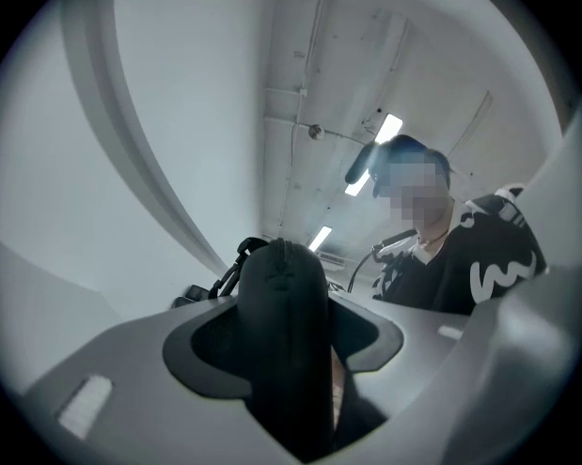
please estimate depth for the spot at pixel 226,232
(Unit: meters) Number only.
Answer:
1.70
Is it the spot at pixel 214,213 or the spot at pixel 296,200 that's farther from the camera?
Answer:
spot at pixel 296,200
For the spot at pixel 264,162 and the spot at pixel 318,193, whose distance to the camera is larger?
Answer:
spot at pixel 318,193
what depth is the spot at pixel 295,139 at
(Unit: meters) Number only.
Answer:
1.81
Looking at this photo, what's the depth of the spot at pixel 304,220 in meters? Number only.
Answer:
3.40
